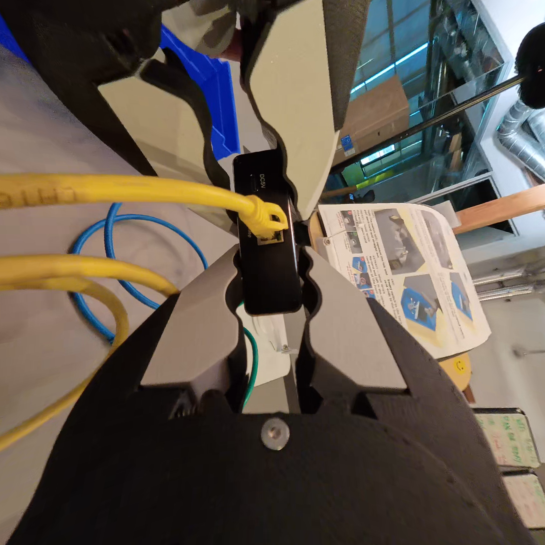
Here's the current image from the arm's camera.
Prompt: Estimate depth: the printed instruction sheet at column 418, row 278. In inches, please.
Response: Roughly 16.5 in.

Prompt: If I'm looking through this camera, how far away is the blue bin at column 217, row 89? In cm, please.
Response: Somewhere near 42.3 cm.

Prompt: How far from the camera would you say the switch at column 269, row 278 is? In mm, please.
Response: That's 112 mm.

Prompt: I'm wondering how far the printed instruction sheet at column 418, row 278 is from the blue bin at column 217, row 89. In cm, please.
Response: The distance is about 49.5 cm.

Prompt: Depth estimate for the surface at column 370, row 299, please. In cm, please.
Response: About 9.3 cm.

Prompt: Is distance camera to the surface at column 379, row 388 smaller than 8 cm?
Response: yes

